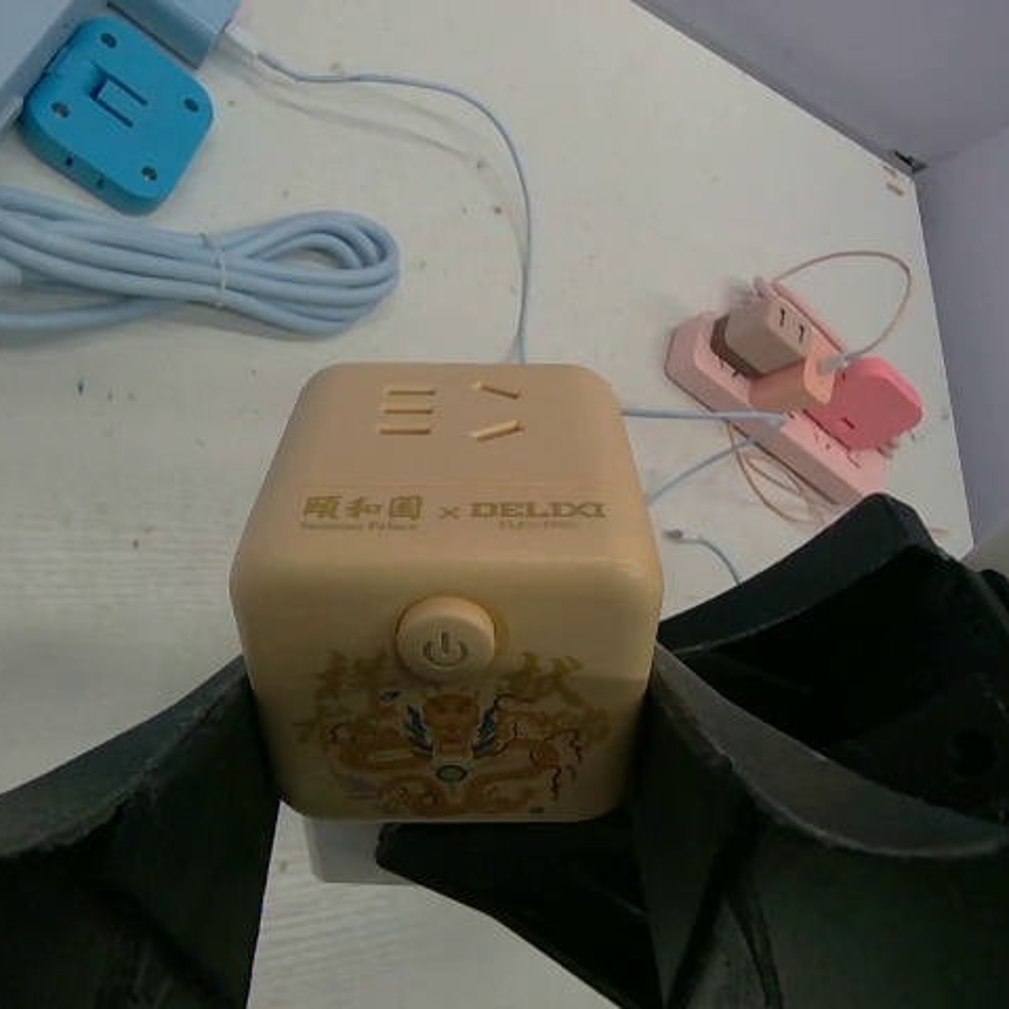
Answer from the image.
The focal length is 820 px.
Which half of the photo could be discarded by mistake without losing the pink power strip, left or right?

left

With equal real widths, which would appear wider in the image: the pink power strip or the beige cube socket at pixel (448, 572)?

the beige cube socket

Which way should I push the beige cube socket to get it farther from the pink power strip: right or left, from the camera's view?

left

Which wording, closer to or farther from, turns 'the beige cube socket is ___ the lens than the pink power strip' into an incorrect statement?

farther from

